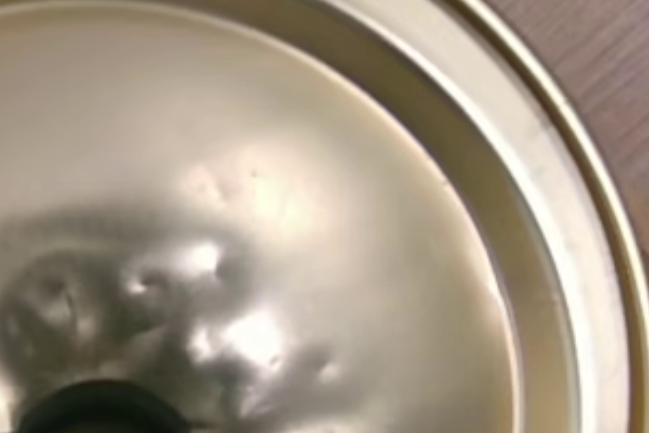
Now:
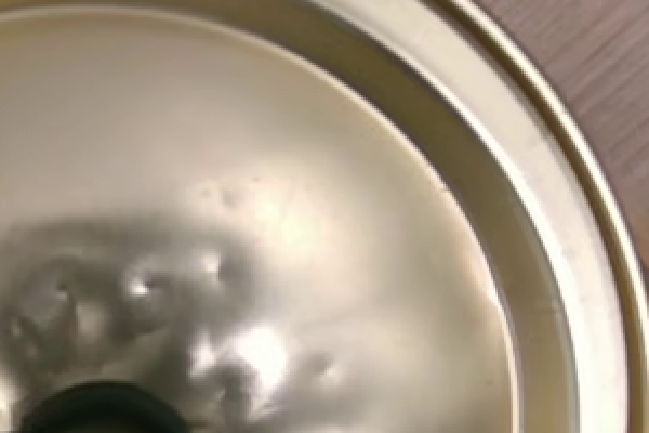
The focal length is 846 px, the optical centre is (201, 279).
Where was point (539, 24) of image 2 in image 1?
[546, 32]
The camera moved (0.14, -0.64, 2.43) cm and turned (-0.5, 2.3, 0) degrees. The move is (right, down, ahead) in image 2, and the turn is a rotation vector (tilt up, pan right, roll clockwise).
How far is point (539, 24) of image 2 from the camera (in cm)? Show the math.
Same point in image 1: (546, 32)
Lens distortion: small
Corrected for the turn = (546, 32) rotated by (0.5, -2.3, 0) degrees = (508, 28)
Shift in x = 508 - 539 = -31 px
Pixels from centre = 508 - 201 = 307 px
Depth = (focal length × move right - pixels from centre × move ahead) / shift = (846 × 0.14 - 307 × 2.43) / (-31) = (118.44 - 746.01) / (-31) = -627.57 / (-31) = 20.2 cm
